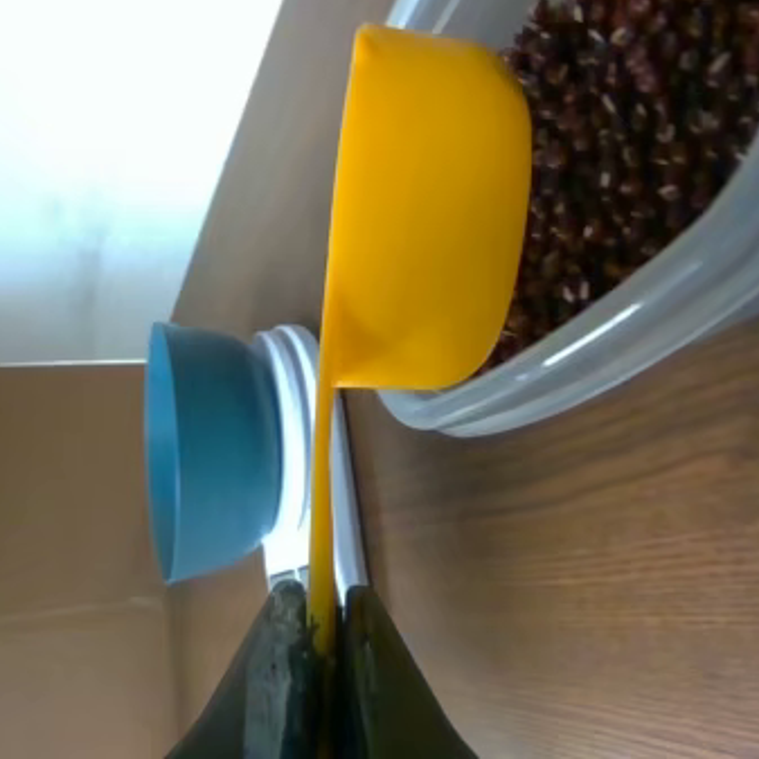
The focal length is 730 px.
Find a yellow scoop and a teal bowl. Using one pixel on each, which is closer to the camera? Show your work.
Yellow scoop: pixel (435, 147), depth ≈ 12.0 cm
Teal bowl: pixel (215, 433), depth ≈ 40.9 cm
Depths: 12.0 < 40.9
Answer: yellow scoop
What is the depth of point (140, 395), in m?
1.301
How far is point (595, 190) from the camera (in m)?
0.180
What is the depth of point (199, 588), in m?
0.937
